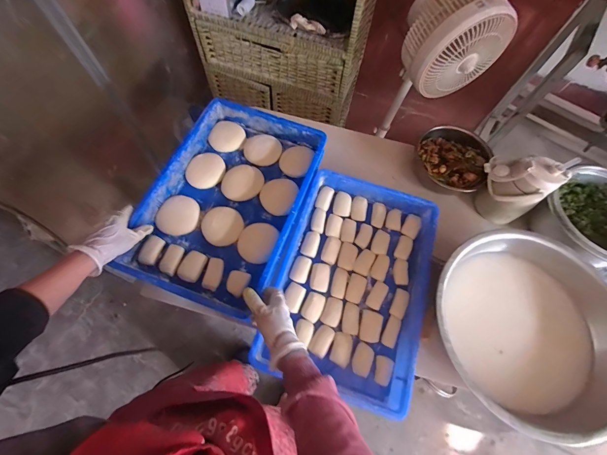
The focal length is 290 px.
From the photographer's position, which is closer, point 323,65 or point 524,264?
point 524,264

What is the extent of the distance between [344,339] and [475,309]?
0.294 m

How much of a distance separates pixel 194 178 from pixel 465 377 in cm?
70.0

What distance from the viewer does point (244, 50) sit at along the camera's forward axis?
3.380 feet

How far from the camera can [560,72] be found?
929 millimetres

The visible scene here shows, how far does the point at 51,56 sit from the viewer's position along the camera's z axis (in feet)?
2.576

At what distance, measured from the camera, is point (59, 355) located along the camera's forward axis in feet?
4.147

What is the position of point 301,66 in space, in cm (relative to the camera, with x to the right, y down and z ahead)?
(-0.8, -56.5, 100.1)

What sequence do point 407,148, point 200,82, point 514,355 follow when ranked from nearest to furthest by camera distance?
point 514,355 < point 407,148 < point 200,82

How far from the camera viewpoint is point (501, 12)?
64.4 centimetres

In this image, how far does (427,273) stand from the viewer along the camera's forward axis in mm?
636

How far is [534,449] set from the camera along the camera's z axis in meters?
1.199

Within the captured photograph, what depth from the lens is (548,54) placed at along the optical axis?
1.325 m

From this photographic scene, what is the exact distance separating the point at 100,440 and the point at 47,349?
4.695 ft

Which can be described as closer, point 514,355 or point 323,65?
point 514,355

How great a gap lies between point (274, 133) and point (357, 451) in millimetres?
667

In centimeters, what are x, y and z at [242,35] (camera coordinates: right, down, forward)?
(-20.9, -66.2, 98.4)

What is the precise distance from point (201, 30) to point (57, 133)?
59.2cm

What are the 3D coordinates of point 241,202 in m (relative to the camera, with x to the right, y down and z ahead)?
(-0.146, -0.059, 0.673)

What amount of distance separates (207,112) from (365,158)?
17.61 inches

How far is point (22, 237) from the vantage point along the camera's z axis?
58.79 inches

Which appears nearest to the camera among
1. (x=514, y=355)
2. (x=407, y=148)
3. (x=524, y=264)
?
(x=514, y=355)

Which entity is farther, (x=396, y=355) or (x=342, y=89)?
(x=342, y=89)
